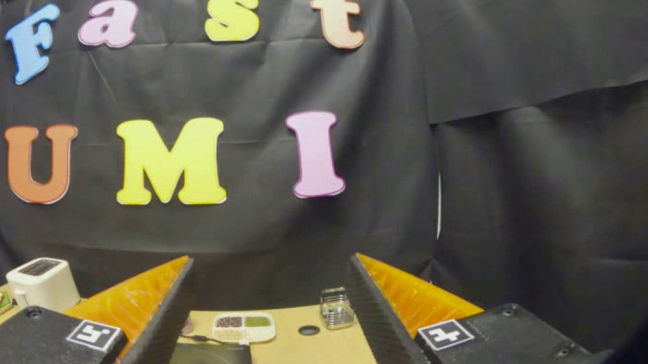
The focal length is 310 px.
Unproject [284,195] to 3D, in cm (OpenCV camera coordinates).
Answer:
(-12.6, 5.0, 95.1)

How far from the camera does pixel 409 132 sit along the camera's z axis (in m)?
1.051

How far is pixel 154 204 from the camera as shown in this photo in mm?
844

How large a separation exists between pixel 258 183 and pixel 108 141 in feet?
1.753

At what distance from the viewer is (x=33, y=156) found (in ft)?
2.165

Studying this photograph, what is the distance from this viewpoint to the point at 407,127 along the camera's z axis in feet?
3.445

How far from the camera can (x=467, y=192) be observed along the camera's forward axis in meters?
0.912

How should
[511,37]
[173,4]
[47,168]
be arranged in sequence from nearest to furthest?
[511,37]
[47,168]
[173,4]

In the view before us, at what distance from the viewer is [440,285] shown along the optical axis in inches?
40.07

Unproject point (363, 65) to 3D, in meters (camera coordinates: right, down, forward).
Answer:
(0.160, -0.473, 1.016)

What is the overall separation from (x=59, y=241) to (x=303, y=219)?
0.853 meters

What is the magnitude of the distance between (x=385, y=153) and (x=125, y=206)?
90.1 centimetres

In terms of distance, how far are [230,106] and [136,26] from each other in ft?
1.770

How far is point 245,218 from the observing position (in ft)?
3.022

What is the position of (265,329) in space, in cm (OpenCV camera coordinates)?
(-13.0, 44.4, 69.0)

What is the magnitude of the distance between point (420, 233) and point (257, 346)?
0.707m

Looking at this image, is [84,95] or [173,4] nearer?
[84,95]

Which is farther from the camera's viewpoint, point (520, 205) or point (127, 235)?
point (127, 235)

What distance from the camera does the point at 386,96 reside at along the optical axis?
104.7 centimetres

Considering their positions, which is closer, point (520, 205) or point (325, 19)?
point (520, 205)

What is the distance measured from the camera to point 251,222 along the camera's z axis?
3.036 ft

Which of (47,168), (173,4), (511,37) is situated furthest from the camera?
(173,4)

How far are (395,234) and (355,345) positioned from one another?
1.687ft
